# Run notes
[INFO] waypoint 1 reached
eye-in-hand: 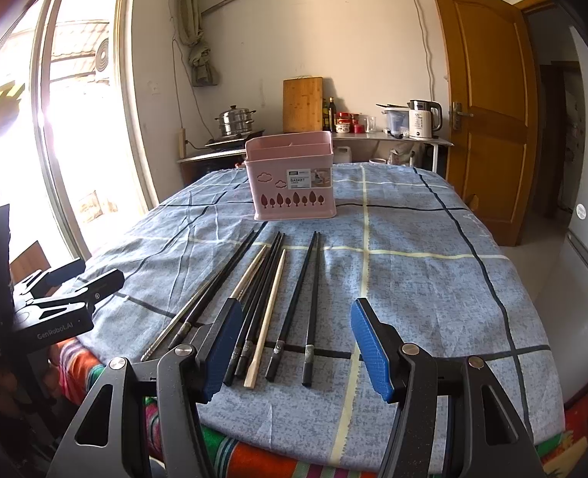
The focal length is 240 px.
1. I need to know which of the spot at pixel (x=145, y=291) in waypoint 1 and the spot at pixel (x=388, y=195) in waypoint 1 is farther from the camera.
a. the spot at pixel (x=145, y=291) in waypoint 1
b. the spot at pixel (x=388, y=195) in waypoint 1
b.
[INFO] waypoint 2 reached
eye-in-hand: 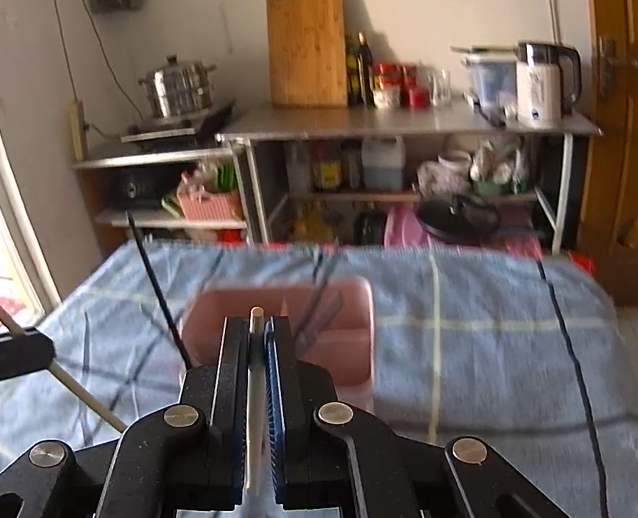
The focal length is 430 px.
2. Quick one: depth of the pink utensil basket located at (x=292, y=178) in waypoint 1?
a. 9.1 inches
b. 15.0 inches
b.
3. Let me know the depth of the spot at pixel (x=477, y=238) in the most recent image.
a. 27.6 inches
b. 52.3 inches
b.
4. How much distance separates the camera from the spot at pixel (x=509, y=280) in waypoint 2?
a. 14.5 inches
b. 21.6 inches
b.
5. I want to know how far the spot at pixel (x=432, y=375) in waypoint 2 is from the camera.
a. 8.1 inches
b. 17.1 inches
b.
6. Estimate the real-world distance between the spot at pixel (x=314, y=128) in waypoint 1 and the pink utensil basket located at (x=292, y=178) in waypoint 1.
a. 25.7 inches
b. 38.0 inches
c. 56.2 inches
c.
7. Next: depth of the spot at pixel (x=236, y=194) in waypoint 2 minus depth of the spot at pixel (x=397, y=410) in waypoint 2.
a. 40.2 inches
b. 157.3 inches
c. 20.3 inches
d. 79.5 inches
a.
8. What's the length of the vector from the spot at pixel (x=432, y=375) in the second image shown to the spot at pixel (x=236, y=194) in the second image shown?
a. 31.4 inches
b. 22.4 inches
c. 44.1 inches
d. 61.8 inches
c.
